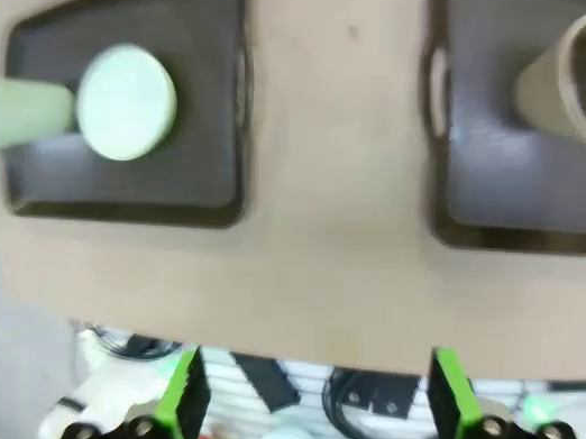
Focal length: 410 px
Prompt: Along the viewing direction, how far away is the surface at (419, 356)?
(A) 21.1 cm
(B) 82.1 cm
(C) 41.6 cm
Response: (C)

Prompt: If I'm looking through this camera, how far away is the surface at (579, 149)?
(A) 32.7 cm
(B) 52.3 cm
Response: (A)

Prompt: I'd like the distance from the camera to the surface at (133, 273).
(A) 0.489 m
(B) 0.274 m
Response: (A)

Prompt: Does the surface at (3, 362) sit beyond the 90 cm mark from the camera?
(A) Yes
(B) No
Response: (A)

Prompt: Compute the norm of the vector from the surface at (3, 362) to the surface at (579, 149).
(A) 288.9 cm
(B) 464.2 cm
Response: (A)

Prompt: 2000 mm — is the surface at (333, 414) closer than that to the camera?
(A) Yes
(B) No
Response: (A)

